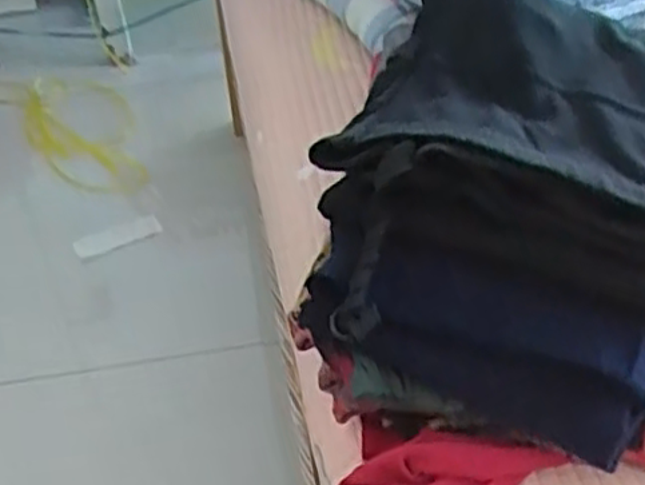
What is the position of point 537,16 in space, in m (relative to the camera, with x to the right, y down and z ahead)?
(0.134, -0.140, 0.533)

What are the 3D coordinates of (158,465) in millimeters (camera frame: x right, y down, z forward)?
(-234, 318, 1214)

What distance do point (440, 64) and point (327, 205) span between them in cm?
12.7

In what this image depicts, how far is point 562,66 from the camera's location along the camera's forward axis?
1.628ft

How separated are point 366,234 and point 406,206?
0.024 m

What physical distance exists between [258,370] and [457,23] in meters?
0.706

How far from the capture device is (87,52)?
6.034 feet

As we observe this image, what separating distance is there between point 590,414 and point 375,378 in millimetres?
106

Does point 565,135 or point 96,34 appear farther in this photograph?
point 96,34

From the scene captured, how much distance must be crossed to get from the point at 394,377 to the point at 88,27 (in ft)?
5.097

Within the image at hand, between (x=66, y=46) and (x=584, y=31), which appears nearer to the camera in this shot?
(x=584, y=31)

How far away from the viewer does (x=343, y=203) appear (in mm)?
453

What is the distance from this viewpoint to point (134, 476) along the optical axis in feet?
4.012

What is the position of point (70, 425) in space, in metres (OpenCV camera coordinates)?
(-0.356, 0.258, 1.205)

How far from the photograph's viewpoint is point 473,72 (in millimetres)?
506

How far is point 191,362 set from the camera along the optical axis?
1.167 metres

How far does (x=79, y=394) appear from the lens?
3.906ft

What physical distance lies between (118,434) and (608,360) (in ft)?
3.116

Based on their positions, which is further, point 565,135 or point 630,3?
point 630,3

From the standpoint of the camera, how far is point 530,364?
39.1 centimetres

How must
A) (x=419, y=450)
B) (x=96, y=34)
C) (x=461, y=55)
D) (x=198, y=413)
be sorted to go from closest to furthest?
(x=419, y=450), (x=461, y=55), (x=198, y=413), (x=96, y=34)

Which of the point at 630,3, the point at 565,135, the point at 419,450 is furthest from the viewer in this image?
the point at 630,3

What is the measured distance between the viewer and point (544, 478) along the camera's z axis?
41.8cm
